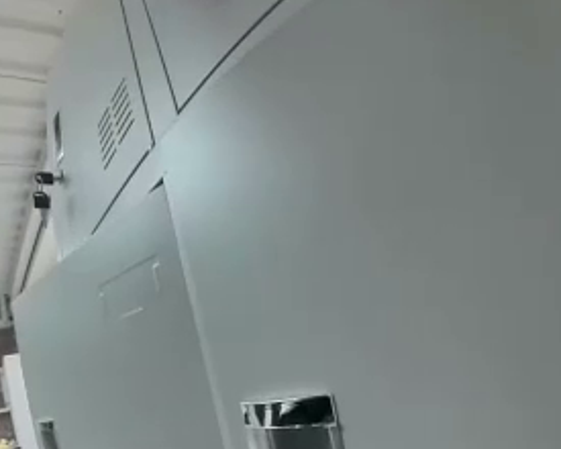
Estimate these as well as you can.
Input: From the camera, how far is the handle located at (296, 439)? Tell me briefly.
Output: About 11 centimetres from the camera.
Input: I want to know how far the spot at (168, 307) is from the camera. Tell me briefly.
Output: Estimated at 18 centimetres.
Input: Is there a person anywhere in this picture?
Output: No, there is no person in view.
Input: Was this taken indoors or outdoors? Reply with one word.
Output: Indoors
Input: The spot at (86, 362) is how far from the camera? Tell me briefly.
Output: Somewhere near 20 centimetres.
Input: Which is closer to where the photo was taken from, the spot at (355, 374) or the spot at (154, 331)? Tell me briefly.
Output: The spot at (355, 374) is the nearer one.
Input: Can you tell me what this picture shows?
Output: It shows a tilted, close-up view of grey metal locker or cabinet doors, with vent slots, a shiny latch and a black padlock hanging at the left.
